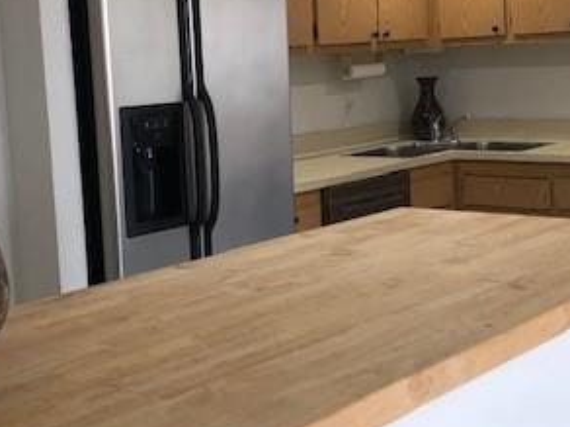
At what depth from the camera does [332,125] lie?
5.22m

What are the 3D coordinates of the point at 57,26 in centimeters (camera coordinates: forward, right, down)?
(309, -67, -55)

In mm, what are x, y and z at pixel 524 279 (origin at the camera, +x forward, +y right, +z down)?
(1479, 334, 92)

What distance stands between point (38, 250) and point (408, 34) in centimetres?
253

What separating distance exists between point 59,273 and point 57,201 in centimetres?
22

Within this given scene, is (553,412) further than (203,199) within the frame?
No

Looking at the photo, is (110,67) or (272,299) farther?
(110,67)

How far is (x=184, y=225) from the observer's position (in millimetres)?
3355

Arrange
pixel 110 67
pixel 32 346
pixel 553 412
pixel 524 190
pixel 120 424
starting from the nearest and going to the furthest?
1. pixel 120 424
2. pixel 32 346
3. pixel 553 412
4. pixel 110 67
5. pixel 524 190

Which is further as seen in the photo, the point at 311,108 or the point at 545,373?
the point at 311,108

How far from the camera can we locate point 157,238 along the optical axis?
327 cm

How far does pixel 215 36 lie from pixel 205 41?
2.0 inches

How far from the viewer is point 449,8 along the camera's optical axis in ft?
16.9

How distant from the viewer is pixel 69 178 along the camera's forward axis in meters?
3.15

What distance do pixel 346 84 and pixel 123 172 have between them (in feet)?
7.56

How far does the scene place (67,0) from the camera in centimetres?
313

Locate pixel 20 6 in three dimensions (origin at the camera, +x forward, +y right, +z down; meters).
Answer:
(3.10, -0.78, -0.61)

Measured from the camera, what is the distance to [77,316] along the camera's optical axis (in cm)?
136

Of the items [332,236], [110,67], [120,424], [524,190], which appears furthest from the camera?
[524,190]

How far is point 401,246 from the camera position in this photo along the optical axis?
1752mm

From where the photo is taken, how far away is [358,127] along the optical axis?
5373 mm

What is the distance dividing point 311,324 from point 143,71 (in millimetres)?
2056

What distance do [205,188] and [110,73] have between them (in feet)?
1.64
